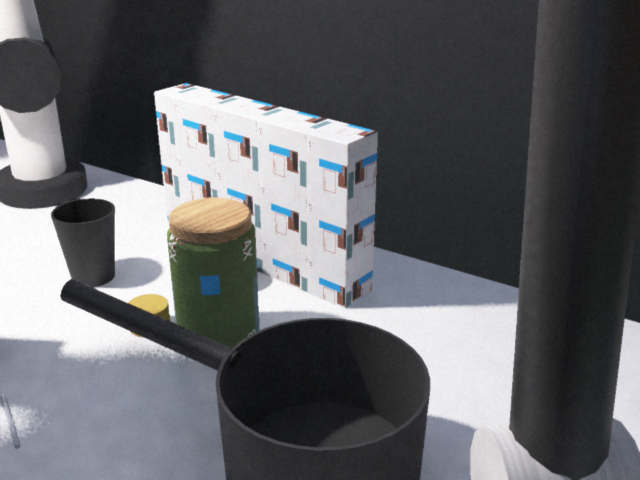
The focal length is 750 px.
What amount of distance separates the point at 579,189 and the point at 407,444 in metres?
0.255

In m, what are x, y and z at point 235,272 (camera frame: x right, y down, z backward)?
(-0.083, 0.032, -0.745)

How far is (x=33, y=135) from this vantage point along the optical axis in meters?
1.093

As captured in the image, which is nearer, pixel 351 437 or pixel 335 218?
pixel 351 437

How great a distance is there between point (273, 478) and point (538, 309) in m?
0.242

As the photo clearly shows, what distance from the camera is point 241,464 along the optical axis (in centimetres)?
56.6

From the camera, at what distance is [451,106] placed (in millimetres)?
1107

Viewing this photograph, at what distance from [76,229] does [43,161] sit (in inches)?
11.85

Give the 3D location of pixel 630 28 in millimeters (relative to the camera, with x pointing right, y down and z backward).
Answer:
(148, -101, -360)

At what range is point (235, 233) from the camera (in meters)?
0.732

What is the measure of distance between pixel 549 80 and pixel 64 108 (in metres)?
1.402

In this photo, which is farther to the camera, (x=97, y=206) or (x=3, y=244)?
(x=3, y=244)

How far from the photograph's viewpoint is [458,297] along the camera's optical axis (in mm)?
889

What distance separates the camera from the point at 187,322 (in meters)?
0.770

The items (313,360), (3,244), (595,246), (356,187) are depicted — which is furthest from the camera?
(3,244)

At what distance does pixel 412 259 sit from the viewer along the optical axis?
3.194ft

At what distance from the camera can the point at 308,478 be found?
537 millimetres
